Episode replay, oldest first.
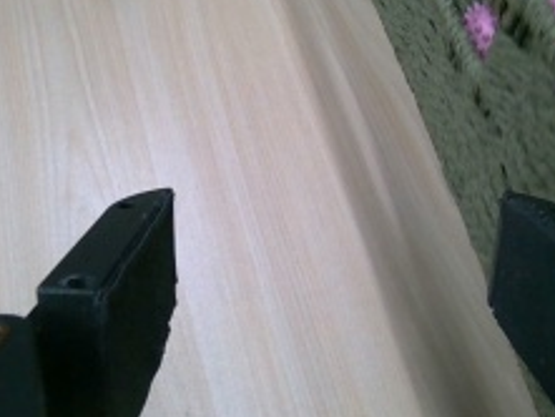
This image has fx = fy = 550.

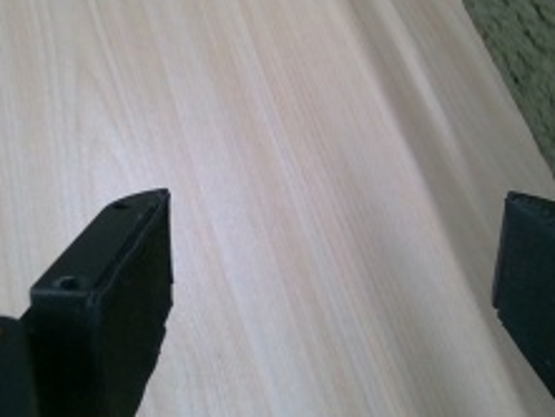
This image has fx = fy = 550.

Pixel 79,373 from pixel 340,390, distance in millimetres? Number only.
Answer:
133
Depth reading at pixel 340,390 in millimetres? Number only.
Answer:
189
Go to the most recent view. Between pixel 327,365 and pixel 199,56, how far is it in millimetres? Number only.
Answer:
141
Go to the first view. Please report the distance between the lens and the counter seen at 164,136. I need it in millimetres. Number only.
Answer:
269
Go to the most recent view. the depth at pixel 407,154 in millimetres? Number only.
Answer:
208
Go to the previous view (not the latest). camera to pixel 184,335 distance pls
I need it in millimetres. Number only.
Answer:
239
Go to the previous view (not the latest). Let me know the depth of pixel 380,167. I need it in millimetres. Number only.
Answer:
246
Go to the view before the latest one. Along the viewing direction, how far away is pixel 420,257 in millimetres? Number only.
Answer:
231
